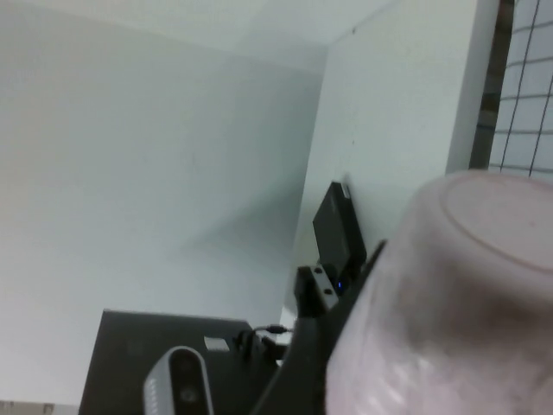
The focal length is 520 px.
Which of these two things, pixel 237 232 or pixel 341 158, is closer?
pixel 341 158

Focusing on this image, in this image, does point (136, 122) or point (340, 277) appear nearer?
point (340, 277)

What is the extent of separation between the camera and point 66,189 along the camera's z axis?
48.07 inches

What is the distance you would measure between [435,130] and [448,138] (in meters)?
0.035

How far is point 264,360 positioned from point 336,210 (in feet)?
0.958

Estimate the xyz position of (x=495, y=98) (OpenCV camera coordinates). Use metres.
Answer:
(0.275, -0.141, 0.641)

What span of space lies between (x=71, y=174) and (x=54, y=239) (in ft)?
0.514

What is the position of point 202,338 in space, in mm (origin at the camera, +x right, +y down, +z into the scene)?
(-119, 221, 930)

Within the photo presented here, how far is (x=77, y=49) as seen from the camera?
118.9 centimetres

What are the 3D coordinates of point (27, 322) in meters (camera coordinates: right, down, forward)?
(-0.568, 0.253, 1.234)

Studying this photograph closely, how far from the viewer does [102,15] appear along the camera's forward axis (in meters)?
1.166

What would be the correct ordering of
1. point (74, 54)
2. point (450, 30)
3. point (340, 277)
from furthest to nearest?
1. point (74, 54)
2. point (340, 277)
3. point (450, 30)

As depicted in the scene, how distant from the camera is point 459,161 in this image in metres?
0.666

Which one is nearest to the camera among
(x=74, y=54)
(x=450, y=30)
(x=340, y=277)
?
(x=450, y=30)

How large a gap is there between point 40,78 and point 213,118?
0.398 meters

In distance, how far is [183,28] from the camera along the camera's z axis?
118.1cm

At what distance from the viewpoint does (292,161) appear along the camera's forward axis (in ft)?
4.456

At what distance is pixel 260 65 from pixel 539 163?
89.8 cm

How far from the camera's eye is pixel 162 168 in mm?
1275

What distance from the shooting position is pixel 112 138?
4.052ft

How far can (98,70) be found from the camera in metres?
1.207

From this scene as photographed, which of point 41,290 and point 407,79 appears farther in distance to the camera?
point 41,290

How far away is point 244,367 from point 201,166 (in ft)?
2.031
